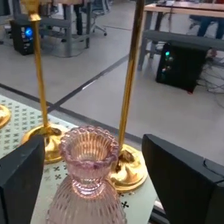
Q: Which of these is closer to the viewer: point 218,28 or point 124,184?
A: point 124,184
Q: Can you tell how far point 73,12 is from the camera? (in meters) Number only.
A: 3.28
Q: what is distance of point 47,65 to the camera
(in meters) Number only.
A: 2.88
Q: How far off is point 152,23 from whoever took this picture? (in meters) Number only.
A: 2.75
Q: I need to know: is point 106,22 over 3 metres from the camera?
A: Yep.
Q: Find the distance between point 130,166 and the camera. (in meters) Number only.
A: 0.22
Q: How far are point 218,28 and point 47,65 from each other? (in meters) Number only.
A: 2.31
